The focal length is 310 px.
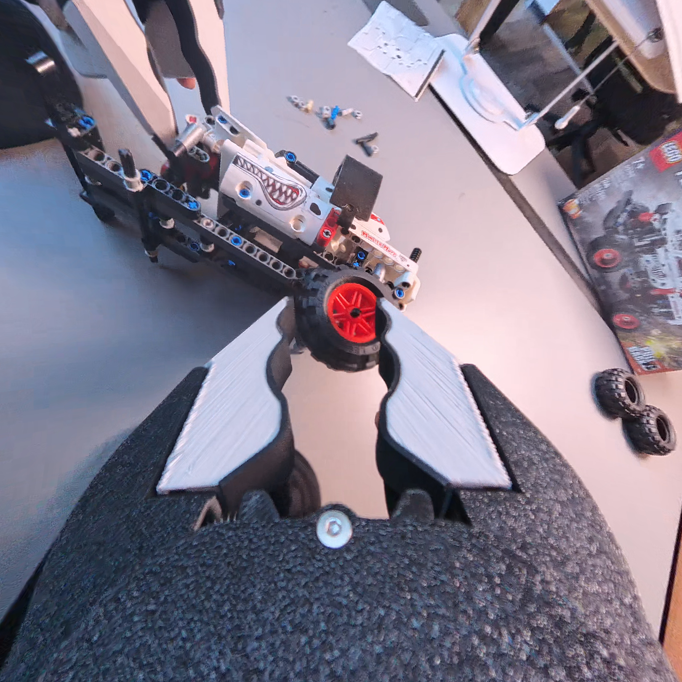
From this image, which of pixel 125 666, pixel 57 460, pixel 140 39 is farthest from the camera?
pixel 57 460

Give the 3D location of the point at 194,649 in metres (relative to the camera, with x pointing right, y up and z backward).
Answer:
(-0.019, -0.040, -0.041)

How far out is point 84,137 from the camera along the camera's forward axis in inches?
5.55

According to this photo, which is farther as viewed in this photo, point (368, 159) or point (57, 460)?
point (368, 159)

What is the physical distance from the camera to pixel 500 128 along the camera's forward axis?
17.33 inches

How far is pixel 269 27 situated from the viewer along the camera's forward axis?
1.019 ft

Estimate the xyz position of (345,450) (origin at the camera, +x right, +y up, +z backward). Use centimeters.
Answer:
(0.3, -8.0, -22.8)

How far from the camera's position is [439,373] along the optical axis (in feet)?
0.302

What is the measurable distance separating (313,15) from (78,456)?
48.9cm

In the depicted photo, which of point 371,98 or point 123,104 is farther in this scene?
point 371,98

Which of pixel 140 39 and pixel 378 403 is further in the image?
pixel 378 403

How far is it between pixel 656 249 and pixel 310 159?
16.49 inches

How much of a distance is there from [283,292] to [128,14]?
143mm

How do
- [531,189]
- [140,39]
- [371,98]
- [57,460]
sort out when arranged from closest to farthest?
1. [140,39]
2. [57,460]
3. [371,98]
4. [531,189]

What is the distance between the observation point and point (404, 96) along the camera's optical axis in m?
0.374

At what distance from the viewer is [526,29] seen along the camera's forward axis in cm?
244.3

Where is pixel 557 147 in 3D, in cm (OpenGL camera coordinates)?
(133.6, 119.8, -187.1)

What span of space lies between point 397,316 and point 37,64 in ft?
0.592

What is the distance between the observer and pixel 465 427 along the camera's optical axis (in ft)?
0.247

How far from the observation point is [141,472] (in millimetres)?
65

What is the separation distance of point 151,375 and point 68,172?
150 millimetres

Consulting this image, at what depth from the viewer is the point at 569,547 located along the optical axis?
55 mm

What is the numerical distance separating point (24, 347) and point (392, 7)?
56.7 centimetres
